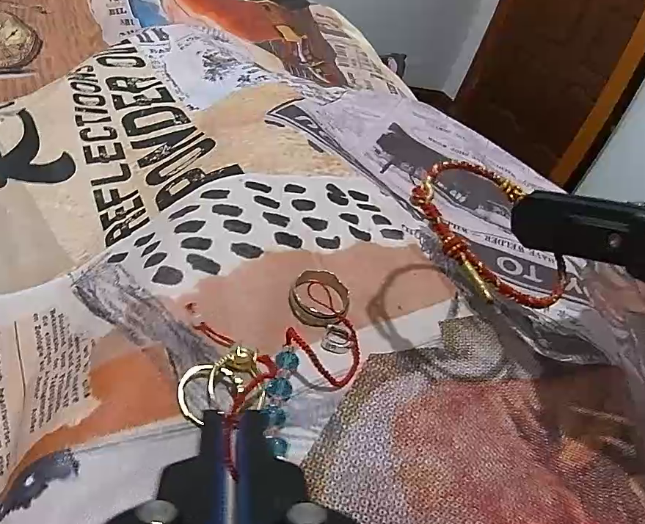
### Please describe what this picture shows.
The picture shows rings, blue beads and red cord jewellery on a cloth with a newspaper-style print, with black gripper parts at the bottom and right, the right one near a red and gold bracelet.

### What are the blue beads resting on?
The blue beads are on the printed cloth.

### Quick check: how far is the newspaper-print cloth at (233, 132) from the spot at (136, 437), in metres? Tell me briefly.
Just about 0.172 m.

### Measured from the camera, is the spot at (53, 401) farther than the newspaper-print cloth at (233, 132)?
No

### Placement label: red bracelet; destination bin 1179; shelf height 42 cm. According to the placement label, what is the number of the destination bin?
Bin 1179

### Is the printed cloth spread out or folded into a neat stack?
Spread out

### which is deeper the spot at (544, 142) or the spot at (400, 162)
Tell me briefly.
The spot at (544, 142) is deeper.

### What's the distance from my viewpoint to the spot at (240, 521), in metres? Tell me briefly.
Approximately 0.077 m.

